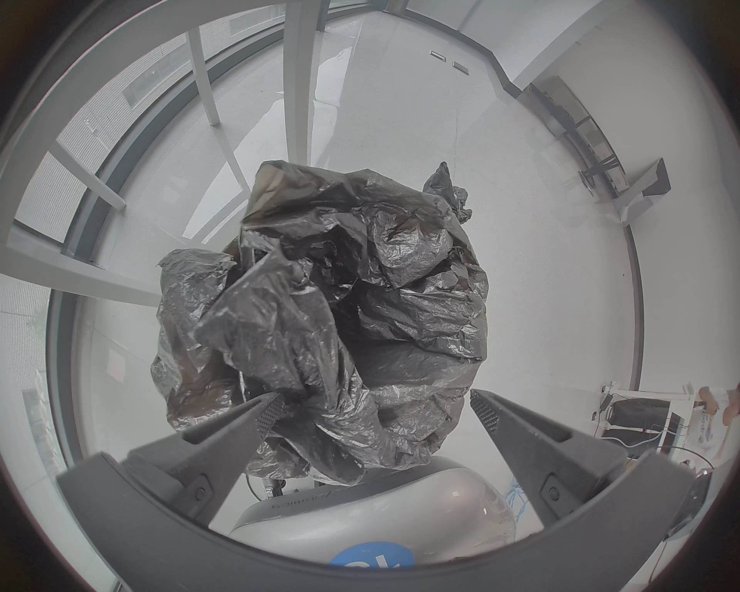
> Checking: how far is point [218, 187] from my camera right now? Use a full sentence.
The estimated depth of point [218, 187] from the camera is 13.5 inches.
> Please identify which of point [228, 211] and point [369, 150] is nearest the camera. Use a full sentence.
Between point [228, 211] and point [369, 150], the one more in the foreground is point [228, 211].
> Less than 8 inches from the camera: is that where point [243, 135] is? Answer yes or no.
No
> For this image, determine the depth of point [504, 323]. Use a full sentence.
Point [504, 323] is at a depth of 20.1 inches.
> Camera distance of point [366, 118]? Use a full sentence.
From the viewpoint of this photo, point [366, 118] is 18.7 inches away.
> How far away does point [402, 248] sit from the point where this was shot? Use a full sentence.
The camera depth at point [402, 248] is 5.3 inches.
